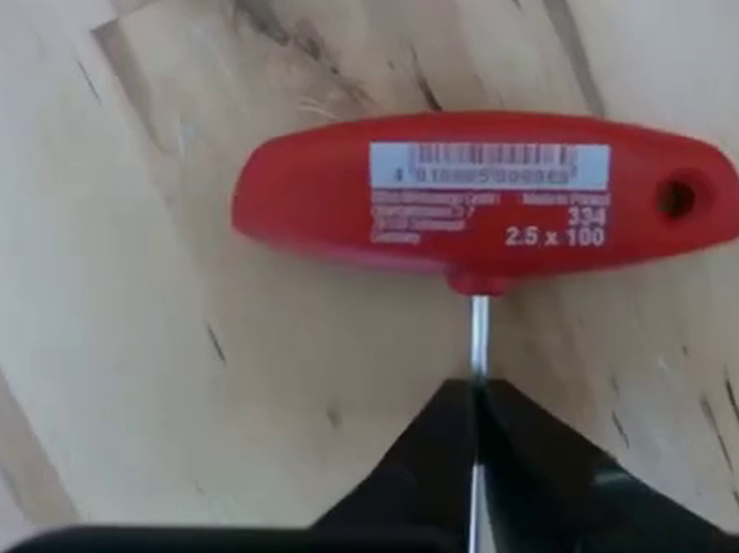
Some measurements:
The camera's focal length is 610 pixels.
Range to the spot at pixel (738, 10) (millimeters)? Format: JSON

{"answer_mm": 88}

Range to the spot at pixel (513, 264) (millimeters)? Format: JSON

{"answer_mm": 87}

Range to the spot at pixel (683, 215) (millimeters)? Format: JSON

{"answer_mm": 83}

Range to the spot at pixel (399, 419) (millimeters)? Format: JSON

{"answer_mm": 109}

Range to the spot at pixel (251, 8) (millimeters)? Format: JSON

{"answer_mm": 98}

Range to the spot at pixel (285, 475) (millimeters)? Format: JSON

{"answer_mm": 115}

